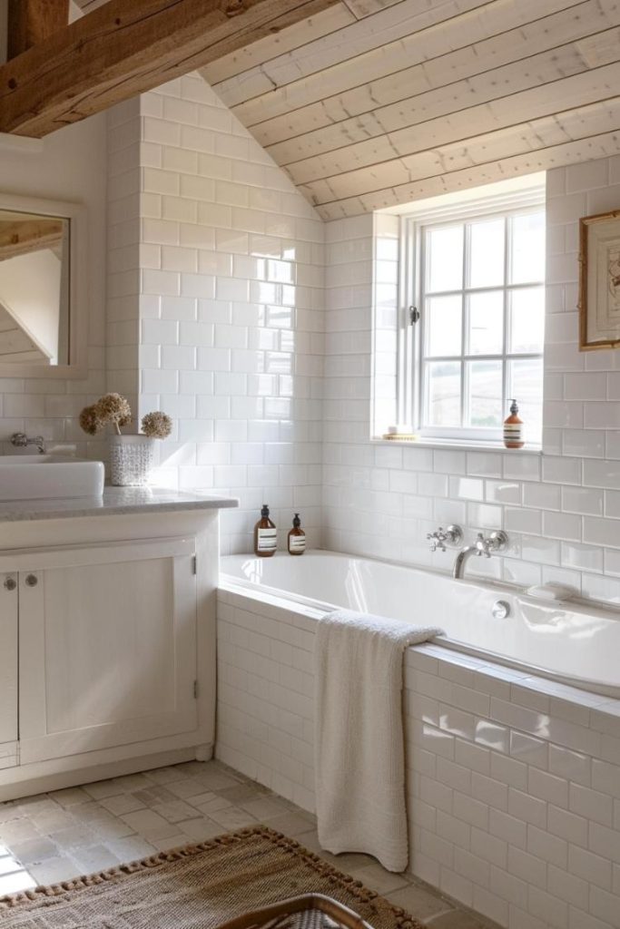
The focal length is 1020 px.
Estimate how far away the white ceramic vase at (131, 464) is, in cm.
403.1
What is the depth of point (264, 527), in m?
4.453
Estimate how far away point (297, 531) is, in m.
4.520
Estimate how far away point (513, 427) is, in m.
3.834
